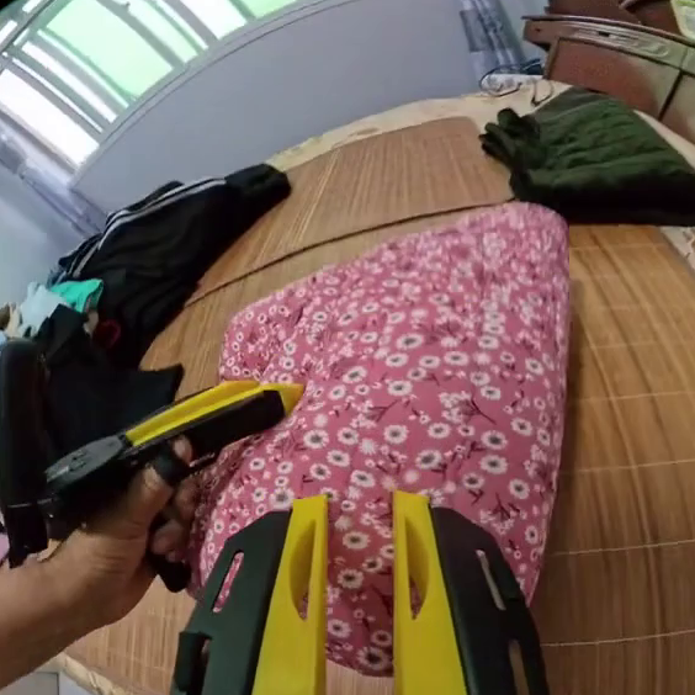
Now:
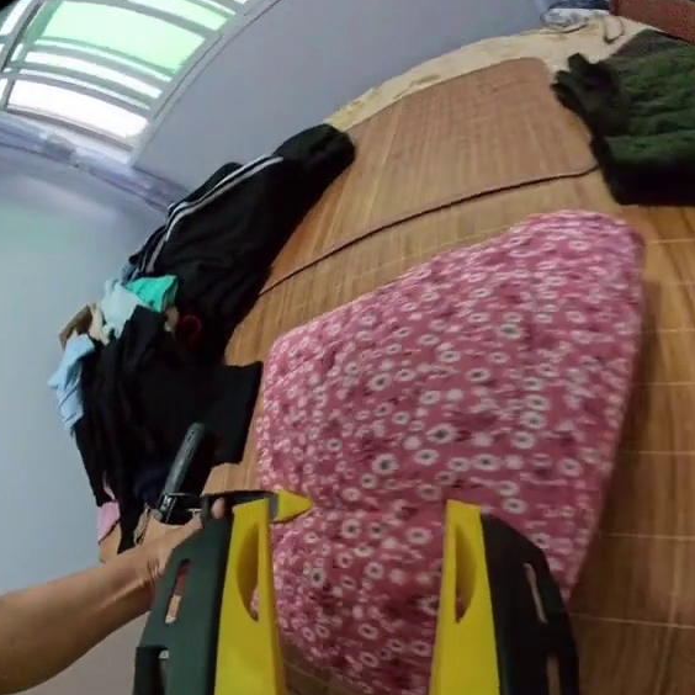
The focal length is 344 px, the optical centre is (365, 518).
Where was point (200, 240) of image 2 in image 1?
[132, 250]
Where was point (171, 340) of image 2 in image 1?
[89, 342]
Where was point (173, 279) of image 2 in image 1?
[99, 283]
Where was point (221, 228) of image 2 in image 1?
[156, 240]
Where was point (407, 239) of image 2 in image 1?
[340, 253]
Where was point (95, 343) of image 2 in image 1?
[9, 340]
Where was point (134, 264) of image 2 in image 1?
[63, 267]
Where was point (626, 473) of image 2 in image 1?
[565, 414]
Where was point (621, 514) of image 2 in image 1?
[568, 447]
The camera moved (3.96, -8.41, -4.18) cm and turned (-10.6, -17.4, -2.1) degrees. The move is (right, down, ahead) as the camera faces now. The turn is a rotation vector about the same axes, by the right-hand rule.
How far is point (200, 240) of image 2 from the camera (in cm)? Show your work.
In image 1: (132, 250)
Lens distortion: too large to triangulate
Depth ≈ 54.7 cm
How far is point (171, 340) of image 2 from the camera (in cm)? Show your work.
In image 1: (89, 342)
Lens distortion: too large to triangulate
Depth ≈ 57.1 cm
